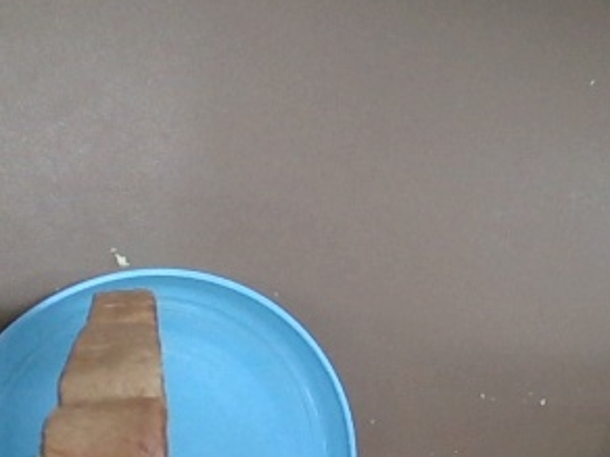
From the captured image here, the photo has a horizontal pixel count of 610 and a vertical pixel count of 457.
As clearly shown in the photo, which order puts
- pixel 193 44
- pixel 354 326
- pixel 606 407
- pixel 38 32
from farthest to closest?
pixel 606 407, pixel 354 326, pixel 193 44, pixel 38 32

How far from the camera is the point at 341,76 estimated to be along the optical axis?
413 millimetres

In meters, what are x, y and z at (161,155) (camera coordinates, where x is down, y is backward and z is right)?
(-0.034, -0.377, -0.067)

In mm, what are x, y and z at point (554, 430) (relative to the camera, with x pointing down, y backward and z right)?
(116, -473, 140)

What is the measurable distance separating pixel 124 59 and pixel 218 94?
47 mm

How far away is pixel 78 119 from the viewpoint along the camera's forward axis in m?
0.36

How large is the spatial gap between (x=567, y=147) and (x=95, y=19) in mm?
258

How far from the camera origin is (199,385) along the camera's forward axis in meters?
0.38

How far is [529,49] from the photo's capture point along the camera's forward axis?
456mm

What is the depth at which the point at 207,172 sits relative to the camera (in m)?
0.39

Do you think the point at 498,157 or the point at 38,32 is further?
the point at 498,157

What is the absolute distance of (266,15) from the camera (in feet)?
1.30

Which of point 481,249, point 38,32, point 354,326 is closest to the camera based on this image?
point 38,32

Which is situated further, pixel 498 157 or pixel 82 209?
pixel 498 157

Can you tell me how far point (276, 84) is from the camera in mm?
400

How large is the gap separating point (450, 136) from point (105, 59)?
18.0cm

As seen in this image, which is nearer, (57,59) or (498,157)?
(57,59)

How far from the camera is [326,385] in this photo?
38.8cm

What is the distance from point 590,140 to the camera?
473 mm

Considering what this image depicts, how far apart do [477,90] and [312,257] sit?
0.12m

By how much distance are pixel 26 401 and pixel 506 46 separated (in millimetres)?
300

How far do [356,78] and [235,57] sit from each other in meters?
0.06

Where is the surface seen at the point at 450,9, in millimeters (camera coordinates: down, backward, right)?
(-107, -436, 70)
